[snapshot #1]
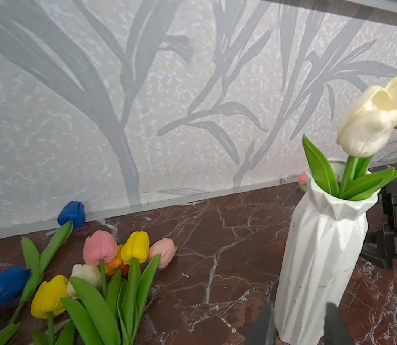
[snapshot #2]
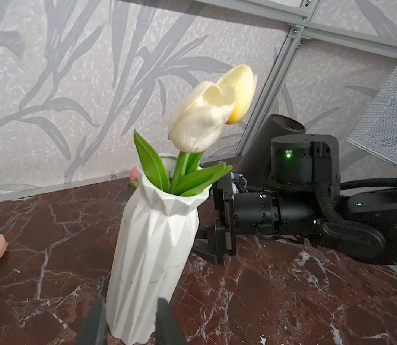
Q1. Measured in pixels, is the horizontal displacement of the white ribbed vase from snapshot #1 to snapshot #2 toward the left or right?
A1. Left

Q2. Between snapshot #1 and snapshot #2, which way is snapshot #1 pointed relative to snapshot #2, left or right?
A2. Left

